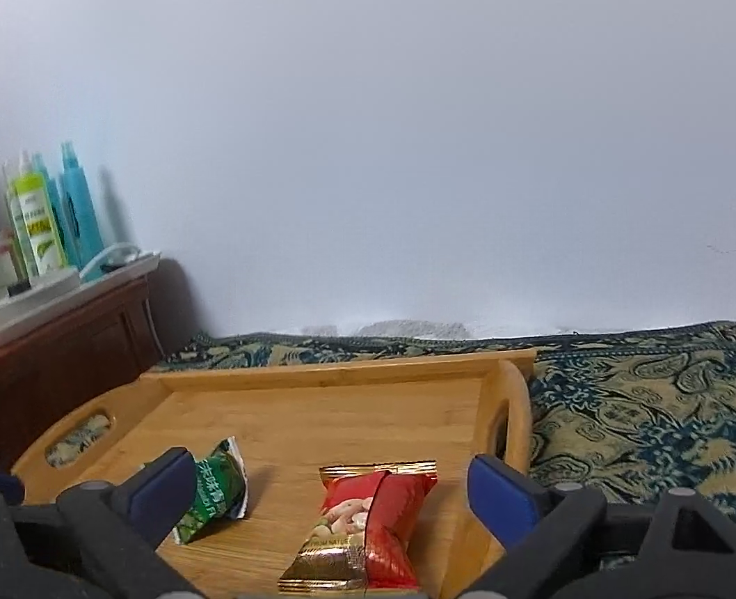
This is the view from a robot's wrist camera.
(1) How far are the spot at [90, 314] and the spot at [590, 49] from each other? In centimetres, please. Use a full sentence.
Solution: The 3D distance between the spot at [90, 314] and the spot at [590, 49] comes to 61.5 centimetres.
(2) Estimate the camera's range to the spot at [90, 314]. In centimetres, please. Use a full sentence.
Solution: The spot at [90, 314] appears at a camera distance of 54.8 centimetres.
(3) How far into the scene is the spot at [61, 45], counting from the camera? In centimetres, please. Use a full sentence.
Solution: The spot at [61, 45] has a depth from the camera of 65.0 centimetres.
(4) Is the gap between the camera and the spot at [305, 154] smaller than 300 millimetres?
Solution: nope
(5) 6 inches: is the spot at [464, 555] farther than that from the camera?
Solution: yep
